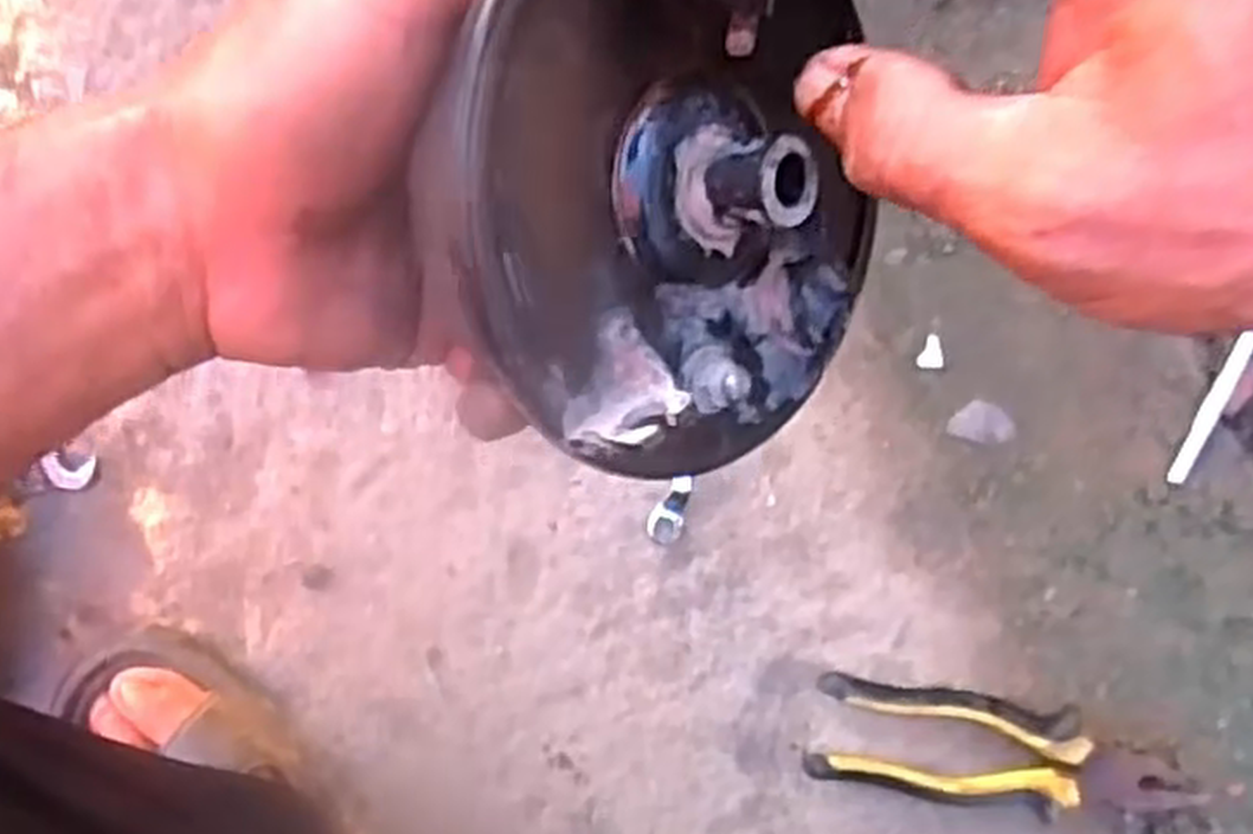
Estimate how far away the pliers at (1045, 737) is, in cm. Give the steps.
Opposite edges: (811, 748), (1188, 811)
Physical size parallel to the image plane ≈ 19.2 cm
Size in pixels = √((1188 - 811)² + (811 - 748)²) = 382 px
Focal length ≈ 1140 px
Distance = focal length · physical size / size in pixels = 1140 · 19.2 / 382 = 57.3 cm
